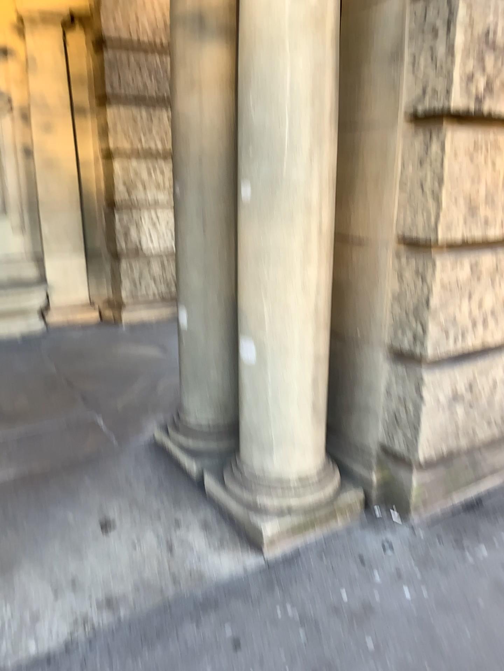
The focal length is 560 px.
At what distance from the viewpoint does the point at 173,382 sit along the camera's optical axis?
4.18 meters

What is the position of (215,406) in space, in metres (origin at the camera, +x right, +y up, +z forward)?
(-0.20, -0.43, 3.10)

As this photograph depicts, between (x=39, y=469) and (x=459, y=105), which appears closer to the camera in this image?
(x=459, y=105)

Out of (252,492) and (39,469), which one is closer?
(252,492)

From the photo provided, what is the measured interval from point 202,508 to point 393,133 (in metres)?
1.92

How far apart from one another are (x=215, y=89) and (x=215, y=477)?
6.16 feet

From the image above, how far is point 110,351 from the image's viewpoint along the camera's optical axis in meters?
4.93

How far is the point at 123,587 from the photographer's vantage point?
2170 millimetres

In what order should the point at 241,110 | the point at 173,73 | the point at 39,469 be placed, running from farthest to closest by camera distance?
the point at 39,469 → the point at 173,73 → the point at 241,110

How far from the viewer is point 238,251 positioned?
239cm

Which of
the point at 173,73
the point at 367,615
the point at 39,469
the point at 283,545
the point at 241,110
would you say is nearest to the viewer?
the point at 367,615

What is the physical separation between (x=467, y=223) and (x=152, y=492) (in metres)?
1.95

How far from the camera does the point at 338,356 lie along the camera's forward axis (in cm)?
292

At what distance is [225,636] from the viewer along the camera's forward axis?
1.96m

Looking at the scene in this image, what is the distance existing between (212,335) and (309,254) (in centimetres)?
89

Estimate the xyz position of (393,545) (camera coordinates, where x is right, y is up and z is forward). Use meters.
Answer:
(0.62, -0.95, 2.43)

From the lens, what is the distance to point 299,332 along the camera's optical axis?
93.1 inches

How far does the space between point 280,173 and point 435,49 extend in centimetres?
77

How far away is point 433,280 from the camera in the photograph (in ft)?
8.00

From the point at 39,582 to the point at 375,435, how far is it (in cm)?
163

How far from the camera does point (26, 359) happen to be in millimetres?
4723

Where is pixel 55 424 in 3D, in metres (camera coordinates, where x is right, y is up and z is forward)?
(-1.22, -0.60, 3.47)

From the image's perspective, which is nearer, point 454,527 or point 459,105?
point 459,105
